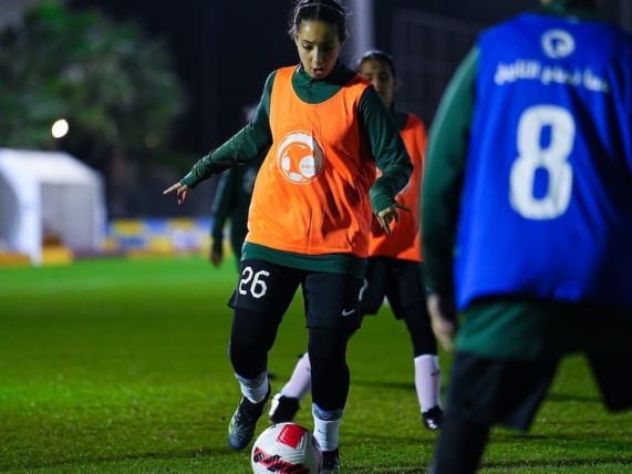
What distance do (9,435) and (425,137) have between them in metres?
3.23

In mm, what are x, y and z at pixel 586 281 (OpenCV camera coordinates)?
(745, 124, 6631)

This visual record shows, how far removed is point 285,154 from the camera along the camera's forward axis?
11.2 metres

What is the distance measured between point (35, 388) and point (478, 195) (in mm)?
13228

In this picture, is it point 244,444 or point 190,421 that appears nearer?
point 244,444

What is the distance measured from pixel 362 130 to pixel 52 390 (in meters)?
8.66

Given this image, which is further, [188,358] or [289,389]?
[188,358]

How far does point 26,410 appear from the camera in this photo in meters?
17.0

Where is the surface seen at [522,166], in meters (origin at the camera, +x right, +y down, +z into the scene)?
(0.57, -0.20, 6.67)

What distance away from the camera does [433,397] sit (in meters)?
15.2

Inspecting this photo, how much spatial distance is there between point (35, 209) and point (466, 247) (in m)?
71.4

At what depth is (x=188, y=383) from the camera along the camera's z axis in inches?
796

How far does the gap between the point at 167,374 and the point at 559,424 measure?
7.04m

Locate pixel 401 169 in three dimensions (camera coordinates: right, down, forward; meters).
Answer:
(0.39, -0.30, 10.87)

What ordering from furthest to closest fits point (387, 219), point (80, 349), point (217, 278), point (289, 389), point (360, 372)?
point (217, 278) > point (80, 349) > point (360, 372) > point (289, 389) > point (387, 219)

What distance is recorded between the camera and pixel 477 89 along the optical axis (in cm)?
688

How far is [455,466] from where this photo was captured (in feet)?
22.2

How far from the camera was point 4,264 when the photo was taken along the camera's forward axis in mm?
77734

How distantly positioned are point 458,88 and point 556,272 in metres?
0.65

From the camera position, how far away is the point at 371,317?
3491cm

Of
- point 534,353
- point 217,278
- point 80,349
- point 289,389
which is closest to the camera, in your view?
point 534,353

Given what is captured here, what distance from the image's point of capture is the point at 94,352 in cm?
2567

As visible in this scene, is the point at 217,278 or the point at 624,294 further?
the point at 217,278
